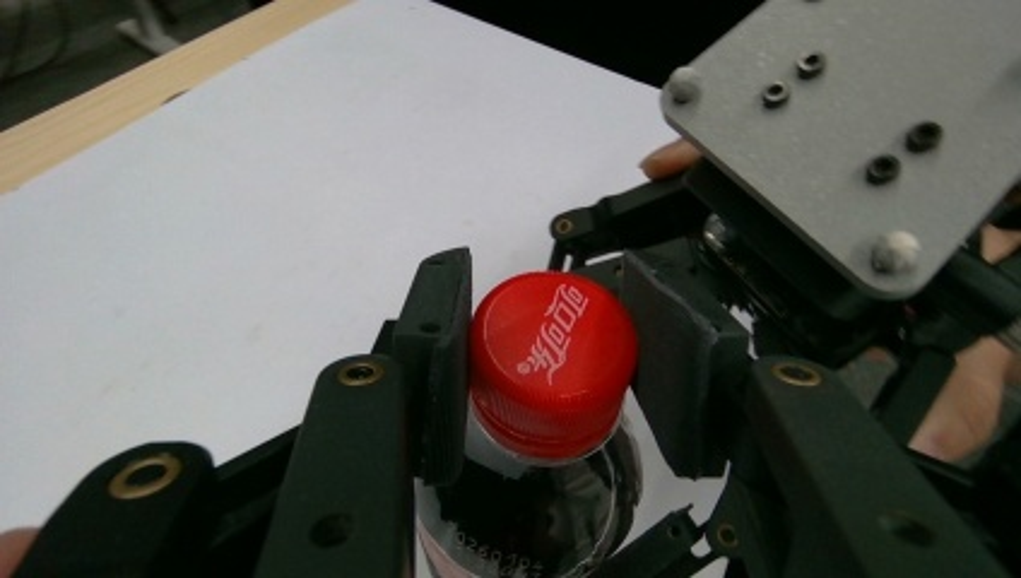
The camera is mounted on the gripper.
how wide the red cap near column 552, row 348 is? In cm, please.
2.8 cm.

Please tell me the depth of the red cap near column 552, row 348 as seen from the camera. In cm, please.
9.0 cm.

